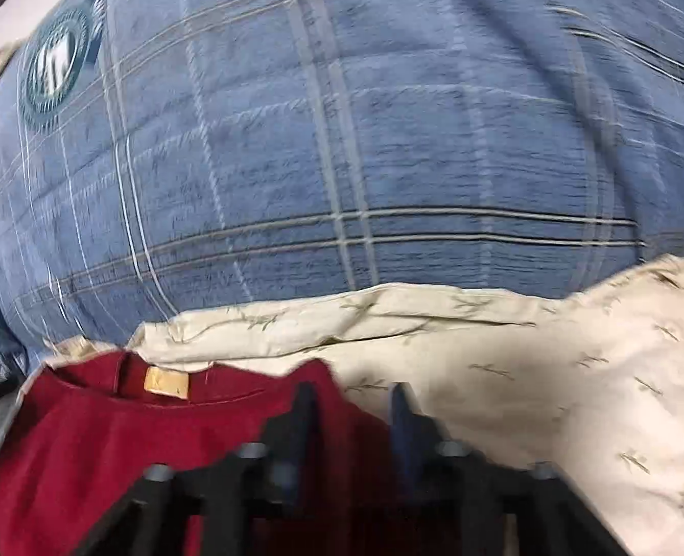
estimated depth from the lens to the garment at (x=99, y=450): 5.6 in
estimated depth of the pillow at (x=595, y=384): 5.1 in
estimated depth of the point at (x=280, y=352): 7.8 in
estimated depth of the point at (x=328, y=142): 6.3 in
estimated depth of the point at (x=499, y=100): 5.2 in
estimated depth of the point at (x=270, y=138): 6.4 in
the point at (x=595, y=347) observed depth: 5.7 in
